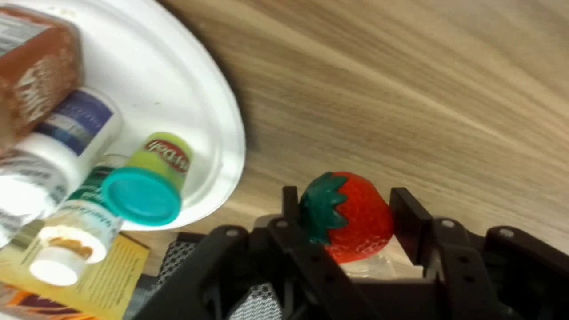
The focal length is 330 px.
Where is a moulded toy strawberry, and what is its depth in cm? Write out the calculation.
Location: (346, 218)
Opposite edges: (316, 178), (372, 254)
Size in pixels = √((372 - 316)² + (254 - 178)²) = 94 px
Actual size ≈ 4.4 cm
Distance = focal length × actual size / size in pixels = 330 × 4.4 / 94 = 15.4 cm
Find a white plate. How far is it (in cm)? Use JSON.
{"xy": [151, 68], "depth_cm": 21.1}
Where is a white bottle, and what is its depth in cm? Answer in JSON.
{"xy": [46, 167], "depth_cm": 17.5}
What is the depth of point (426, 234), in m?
0.13
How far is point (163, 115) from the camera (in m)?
0.23
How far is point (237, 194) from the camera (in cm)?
28.8
